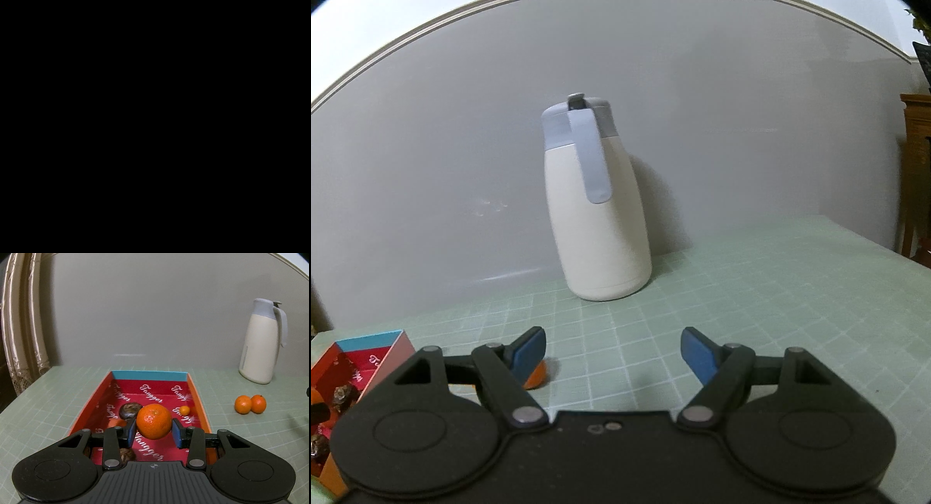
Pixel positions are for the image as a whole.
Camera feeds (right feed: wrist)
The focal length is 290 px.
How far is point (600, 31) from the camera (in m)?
0.370
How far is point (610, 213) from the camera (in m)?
0.343
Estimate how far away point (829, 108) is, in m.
0.446
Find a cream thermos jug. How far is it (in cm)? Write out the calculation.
Location: (598, 216)
Edges: (547, 206), (638, 187)
Size in the image = sqrt((638 - 547)**2 + (206 - 187)**2) = 93 px
Physical size ~ 12.0 cm
Depth = focal length * physical size / size in the image = 290 * 12.0 / 93 = 37.4 cm
